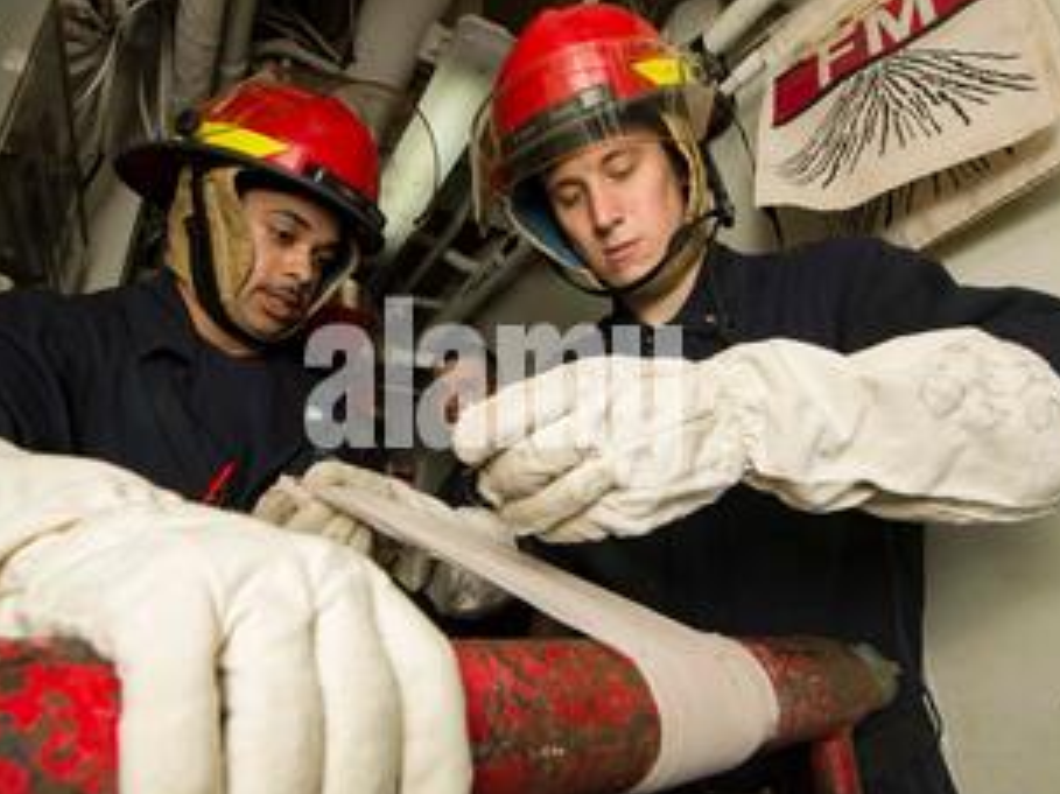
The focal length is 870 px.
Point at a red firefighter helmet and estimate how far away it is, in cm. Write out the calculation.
Pixel: (585, 110)
Edge pixels: (481, 211), (669, 43)
Span in pixels = √((669 − 481)² + (211 − 43)²) = 252 px
Real span ≈ 27.7 cm
Distance = focal length × real span ÷ span in pixels = 870 × 27.7 ÷ 252 = 95.6 cm
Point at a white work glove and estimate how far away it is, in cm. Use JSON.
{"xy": [180, 627], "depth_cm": 36.6}
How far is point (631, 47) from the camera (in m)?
0.961
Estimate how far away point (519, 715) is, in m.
0.423
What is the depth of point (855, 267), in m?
0.835
